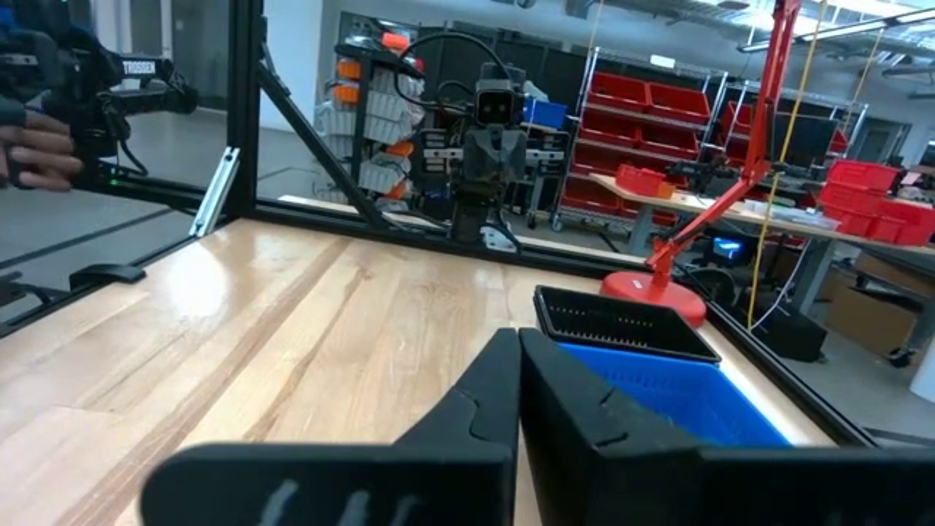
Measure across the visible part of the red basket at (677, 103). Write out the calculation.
Real size ≈ 45.2 cm
Edge pixels: (651, 99), (708, 109)
Size in pixels = √((708 − 651)² + (109 − 99)²) = 58 px
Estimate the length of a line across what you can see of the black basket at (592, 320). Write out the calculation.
Real size ≈ 16.1 cm
Edge pixels: (537, 312), (699, 337)
Size in pixels = √((699 − 537)² + (337 − 312)²) = 164 px
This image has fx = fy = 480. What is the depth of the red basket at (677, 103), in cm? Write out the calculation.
Distance = focal length × real size ÷ size in pixels = 480 × 45.2 ÷ 58 = 374.1 cm
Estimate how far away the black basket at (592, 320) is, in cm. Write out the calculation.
Distance = focal length × real size ÷ size in pixels = 480 × 16.1 ÷ 164 = 47.1 cm
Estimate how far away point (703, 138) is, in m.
3.59
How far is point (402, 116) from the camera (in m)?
2.43
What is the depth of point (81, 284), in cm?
47.0
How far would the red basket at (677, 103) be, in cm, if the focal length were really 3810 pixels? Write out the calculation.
Distance = focal length × real size ÷ size in pixels = 3810 × 45.2 ÷ 58 = 2969.2 cm
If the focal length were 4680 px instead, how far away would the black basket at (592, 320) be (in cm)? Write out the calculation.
Distance = focal length × real size ÷ size in pixels = 4680 × 16.1 ÷ 164 = 459.4 cm
